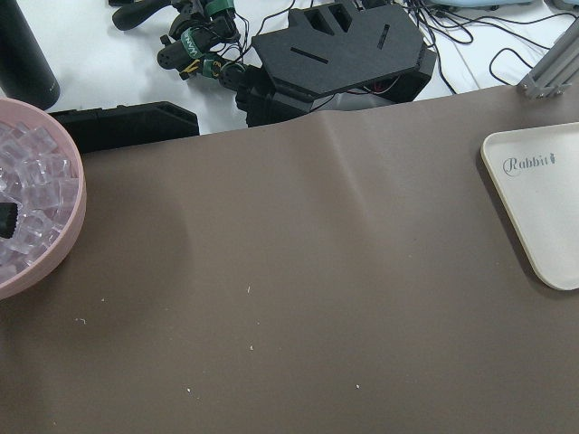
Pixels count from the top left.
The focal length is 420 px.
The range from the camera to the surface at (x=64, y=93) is 632 mm.
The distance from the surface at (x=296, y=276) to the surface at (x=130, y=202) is 201 mm.
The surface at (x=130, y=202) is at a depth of 467 mm.
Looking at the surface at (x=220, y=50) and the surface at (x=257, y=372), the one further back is the surface at (x=220, y=50).
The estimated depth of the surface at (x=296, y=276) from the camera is 459 mm.
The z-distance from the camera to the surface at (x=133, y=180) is 477 mm.
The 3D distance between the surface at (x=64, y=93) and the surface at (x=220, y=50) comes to 244 mm.
